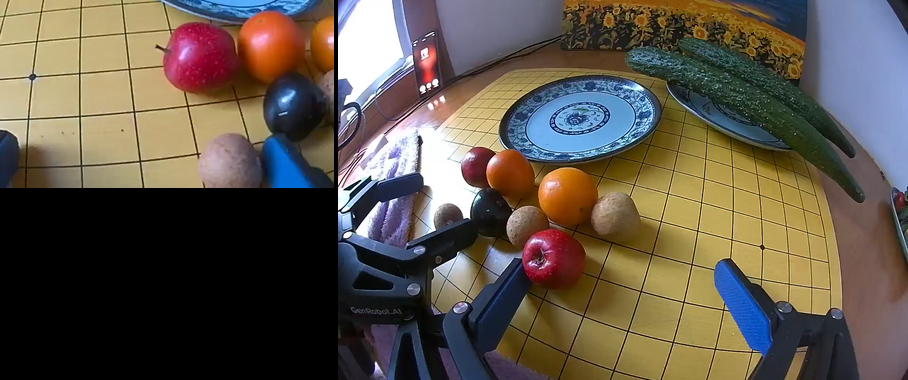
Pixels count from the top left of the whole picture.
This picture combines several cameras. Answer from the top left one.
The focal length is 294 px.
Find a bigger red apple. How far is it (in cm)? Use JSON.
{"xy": [199, 56], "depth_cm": 10.9}
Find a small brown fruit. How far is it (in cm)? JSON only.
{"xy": [230, 164], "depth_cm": 8.9}
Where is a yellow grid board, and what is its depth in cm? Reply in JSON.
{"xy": [65, 107], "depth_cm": 12.6}
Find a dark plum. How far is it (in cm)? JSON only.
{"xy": [294, 105], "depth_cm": 9.9}
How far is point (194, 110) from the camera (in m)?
0.125
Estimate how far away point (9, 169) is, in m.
0.096
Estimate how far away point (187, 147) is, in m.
0.115
